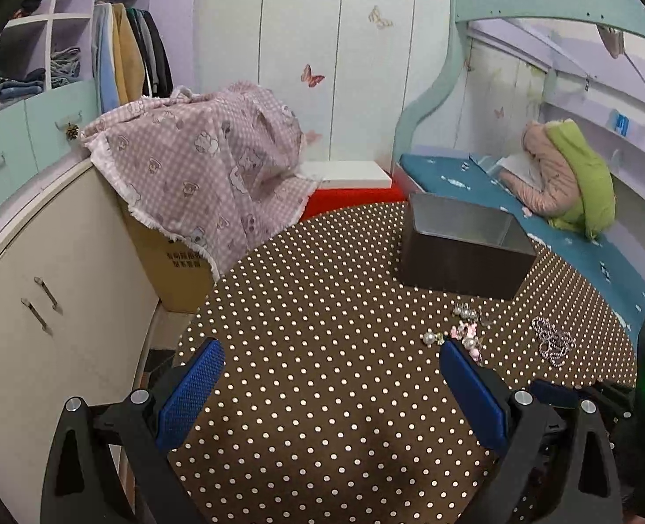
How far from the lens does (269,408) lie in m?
0.176

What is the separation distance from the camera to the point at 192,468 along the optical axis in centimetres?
13.1

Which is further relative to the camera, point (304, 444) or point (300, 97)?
point (300, 97)

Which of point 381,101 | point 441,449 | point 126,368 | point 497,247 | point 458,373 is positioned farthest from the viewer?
point 381,101

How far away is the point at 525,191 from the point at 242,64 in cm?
160.4

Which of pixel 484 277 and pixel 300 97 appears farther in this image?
pixel 300 97

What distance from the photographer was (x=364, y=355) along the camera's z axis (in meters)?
0.215

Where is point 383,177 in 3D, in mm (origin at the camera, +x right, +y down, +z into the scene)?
(306, -427, 1297)

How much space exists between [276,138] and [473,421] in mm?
1168

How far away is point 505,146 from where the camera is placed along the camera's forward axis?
1.457 meters

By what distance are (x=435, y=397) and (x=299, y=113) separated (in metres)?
1.460

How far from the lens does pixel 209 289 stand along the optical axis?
3.305ft

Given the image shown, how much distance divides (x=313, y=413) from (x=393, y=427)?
60mm

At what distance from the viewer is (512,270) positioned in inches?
9.16

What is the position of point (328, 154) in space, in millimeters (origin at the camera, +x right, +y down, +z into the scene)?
(29, -621, 1475)

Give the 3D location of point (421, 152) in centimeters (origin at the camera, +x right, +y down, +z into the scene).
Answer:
(60.2, -67.5, 148.7)

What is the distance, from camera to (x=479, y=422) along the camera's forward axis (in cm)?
6.7

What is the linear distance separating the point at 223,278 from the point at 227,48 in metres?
1.371

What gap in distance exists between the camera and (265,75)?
3.732 feet

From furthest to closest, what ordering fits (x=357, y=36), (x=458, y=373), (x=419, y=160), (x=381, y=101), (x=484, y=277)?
(x=419, y=160) → (x=381, y=101) → (x=357, y=36) → (x=484, y=277) → (x=458, y=373)

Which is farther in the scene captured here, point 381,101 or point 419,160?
point 419,160

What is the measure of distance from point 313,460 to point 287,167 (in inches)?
45.79

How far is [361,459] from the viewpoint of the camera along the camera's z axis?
14.6 cm
